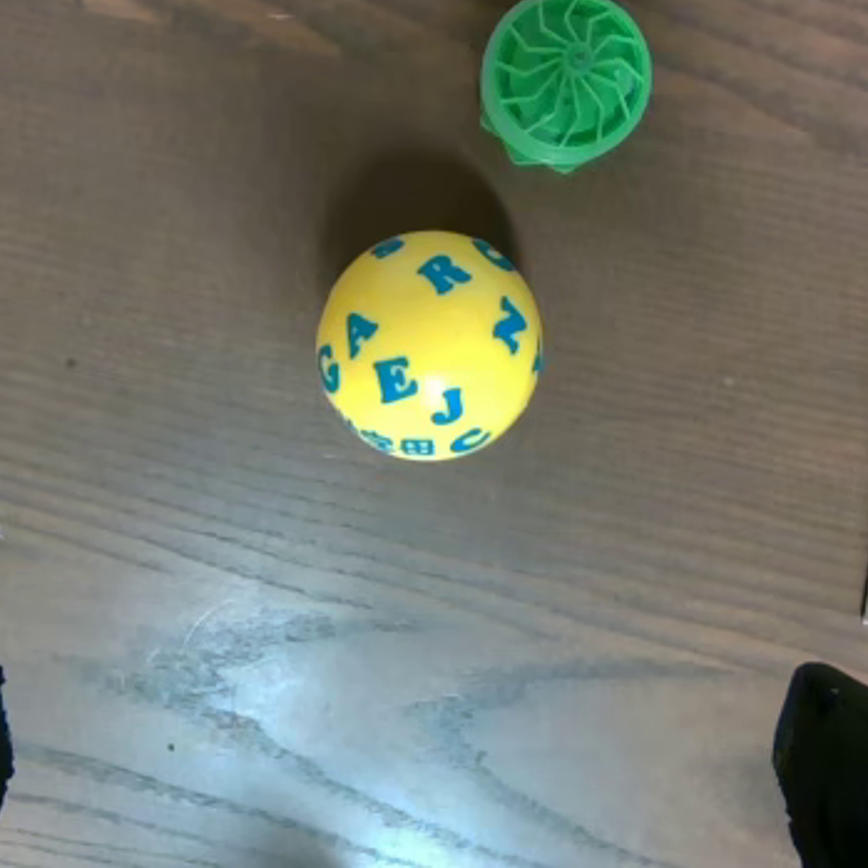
Q1. I wonder which is closer to the gripper fingertips, the green round toy or the ball. Use a full sentence.
A1. For the green round toy versus the ball, the item nearer the tool tip is the ball.

